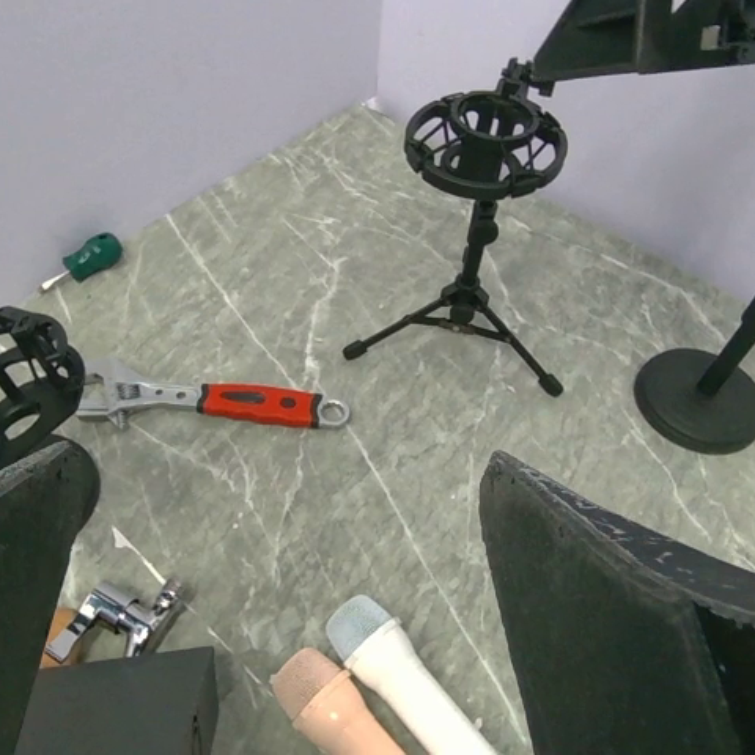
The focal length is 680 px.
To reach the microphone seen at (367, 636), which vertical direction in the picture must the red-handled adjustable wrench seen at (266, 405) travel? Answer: down
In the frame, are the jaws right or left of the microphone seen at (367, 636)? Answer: left
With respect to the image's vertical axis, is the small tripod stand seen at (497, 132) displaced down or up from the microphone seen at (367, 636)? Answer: up
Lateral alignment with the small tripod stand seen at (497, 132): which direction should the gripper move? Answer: right
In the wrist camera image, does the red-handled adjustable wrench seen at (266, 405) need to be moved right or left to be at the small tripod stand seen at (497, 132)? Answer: right
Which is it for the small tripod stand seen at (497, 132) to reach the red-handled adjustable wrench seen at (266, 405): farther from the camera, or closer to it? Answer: farther
